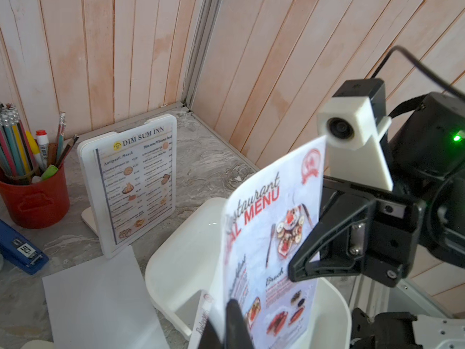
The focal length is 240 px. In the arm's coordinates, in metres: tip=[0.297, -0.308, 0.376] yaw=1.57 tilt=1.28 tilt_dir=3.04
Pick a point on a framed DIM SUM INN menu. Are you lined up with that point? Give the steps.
Framed DIM SUM INN menu: at (128, 161)
Where the gripper would land if it went straight down: (225, 310)
Error right in the picture ~ -0.095 m
Error up in the picture ~ 0.244 m
Picture right, in the arm's axes = (cos(yaw), sin(yaw)) = (cos(1.57), sin(1.57)) = (0.001, 1.000)
Picture up, in the arm's axes = (-sin(yaw), cos(yaw)) = (-1.000, 0.001)
Move = error right * picture right + error up * picture up = -0.095 * (0.001, 1.000) + 0.244 * (-1.000, 0.001) = (-0.244, -0.095) m
New position = tip + move = (0.297, -0.308) + (-0.244, -0.095) = (0.053, -0.403) m
Distance to move = sqrt((-0.244)**2 + (-0.095)**2) = 0.262 m
Lined up (within 0.02 m)? 0.262 >= 0.02, so no
